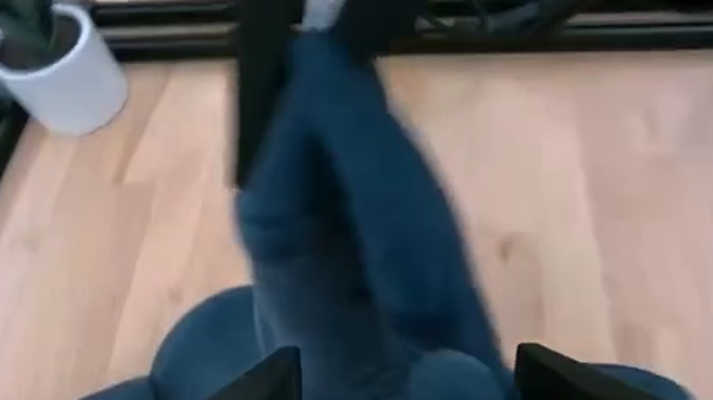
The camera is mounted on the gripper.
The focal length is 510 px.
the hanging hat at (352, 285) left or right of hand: Left
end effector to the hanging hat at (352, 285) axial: 0.010 m
